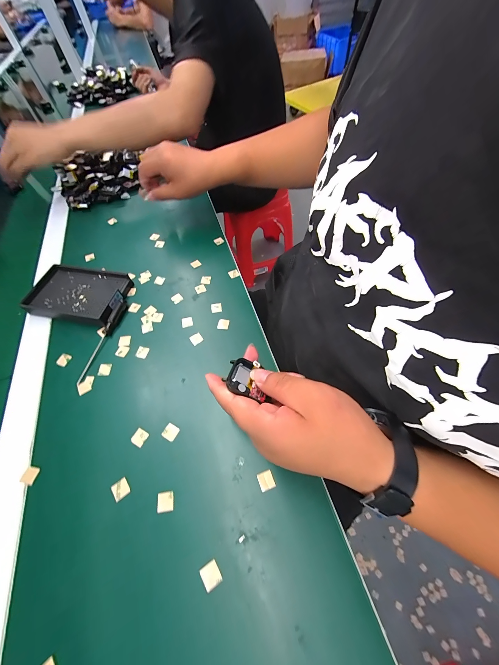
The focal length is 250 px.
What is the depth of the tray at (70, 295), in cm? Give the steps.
Edges: (32, 288), (125, 302)
Real size ≈ 14.7 cm
Size in pixels = √((125 - 32)² + (302 - 288)²) = 94 px
Distance = focal length · real size / size in pixels = 250 · 14.7 / 94 = 39.1 cm
